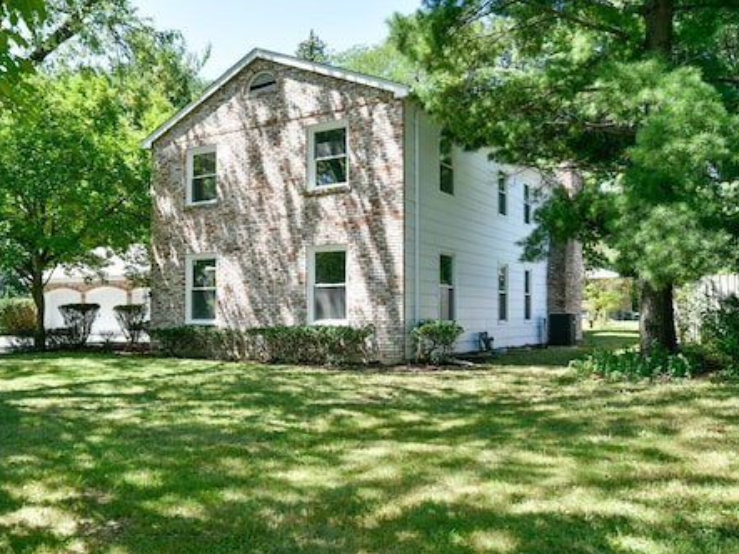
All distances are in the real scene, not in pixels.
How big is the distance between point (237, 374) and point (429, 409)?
484 cm

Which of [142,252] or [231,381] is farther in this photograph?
[142,252]

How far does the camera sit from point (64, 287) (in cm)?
2923

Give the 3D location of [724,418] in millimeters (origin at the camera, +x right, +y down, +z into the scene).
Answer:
(3860, 1552, 6908)

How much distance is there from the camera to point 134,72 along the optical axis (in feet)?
41.6

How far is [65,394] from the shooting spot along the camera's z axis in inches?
343

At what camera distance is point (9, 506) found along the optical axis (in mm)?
3837

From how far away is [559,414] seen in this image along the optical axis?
7.34m

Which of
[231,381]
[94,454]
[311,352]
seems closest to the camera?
[94,454]

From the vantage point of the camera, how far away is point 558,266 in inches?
834

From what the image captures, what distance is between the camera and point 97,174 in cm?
1552

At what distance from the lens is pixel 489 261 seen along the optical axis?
673 inches

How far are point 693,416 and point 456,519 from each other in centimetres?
446

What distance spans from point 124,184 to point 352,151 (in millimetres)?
7353

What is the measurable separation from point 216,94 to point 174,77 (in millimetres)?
1342

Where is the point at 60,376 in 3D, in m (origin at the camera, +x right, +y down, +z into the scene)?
(-5.98, 1.92, 10.92)

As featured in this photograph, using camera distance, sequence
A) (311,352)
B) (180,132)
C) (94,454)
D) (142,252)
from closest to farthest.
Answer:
(94,454) < (311,352) < (180,132) < (142,252)

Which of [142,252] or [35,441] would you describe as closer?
[35,441]

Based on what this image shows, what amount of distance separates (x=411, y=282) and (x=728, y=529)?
955 centimetres

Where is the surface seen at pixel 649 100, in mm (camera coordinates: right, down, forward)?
(3987, -2522, 9039)

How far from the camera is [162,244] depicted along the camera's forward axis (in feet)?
52.0

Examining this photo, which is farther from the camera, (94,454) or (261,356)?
(261,356)

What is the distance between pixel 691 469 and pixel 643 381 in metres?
5.29
